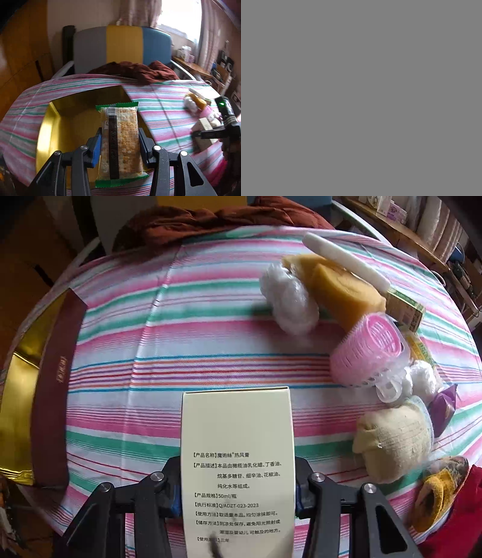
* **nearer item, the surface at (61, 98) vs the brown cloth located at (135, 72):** the surface at (61, 98)
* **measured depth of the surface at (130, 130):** 10.7cm
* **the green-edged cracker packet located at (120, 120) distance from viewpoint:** 11.4cm
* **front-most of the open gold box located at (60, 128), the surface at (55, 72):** the open gold box located at (60, 128)
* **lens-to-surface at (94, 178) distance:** 15.7cm
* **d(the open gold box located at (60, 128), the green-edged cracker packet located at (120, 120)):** 24.4cm
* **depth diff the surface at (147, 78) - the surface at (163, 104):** 6.2cm
